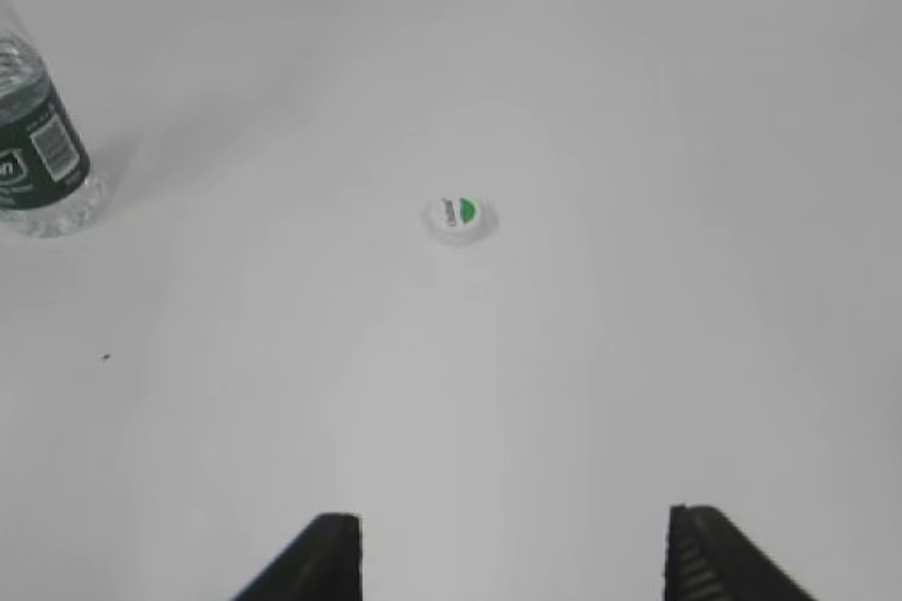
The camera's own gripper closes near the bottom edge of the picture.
<question>what's the in-plane offset to the bottle near (20, 149) from the tool tip's line
Measure in cm.</question>
<answer>left 24 / up 0</answer>
<question>Would moving the gripper 70 cm in its pointing direction leave it still before the bottle near (20, 149)? Write 1 for yes and 0 for no.</question>
<answer>0</answer>
